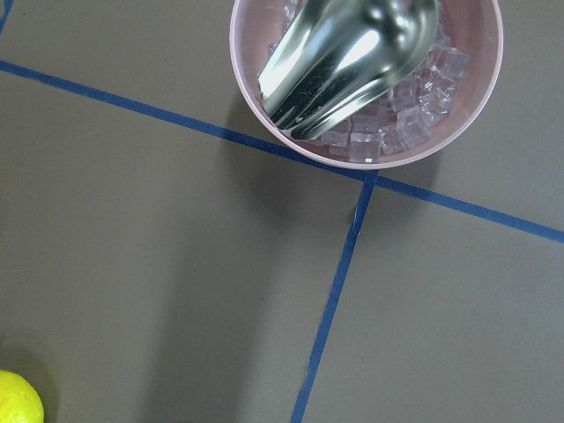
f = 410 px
[request] Give the 3D distance separating the surface at <50, 321> and the surface at <544, 218>. In centimetres, please. Digits only.
[reply] 47.5
[request] Give me the direct distance from the surface at <444, 53> to the surface at <76, 94>. In centimetres, please. Digits only.
[reply] 34.7
[request] What's the camera's distance to the surface at <444, 53> in centimetres? Digits only.
[reply] 34.1
[request] Give me the range from the camera to the surface at <76, 94>. In centimetres, please. Digits only.
[reply] 40.4
[request] The surface at <243, 115> — depth in centimetres? Digits only.
[reply] 39.7
[request] Is it more than 90 cm from the camera to the surface at <50, 321>?
[reply] No
[request] Tell me the distance from the viewpoint to the surface at <338, 263>. In centimetres, please. Digits only.
[reply] 38.2
[request] Using depth, how far is the surface at <158, 290> from the surface at <338, 263> in centimetres? Digits only.
[reply] 17.2
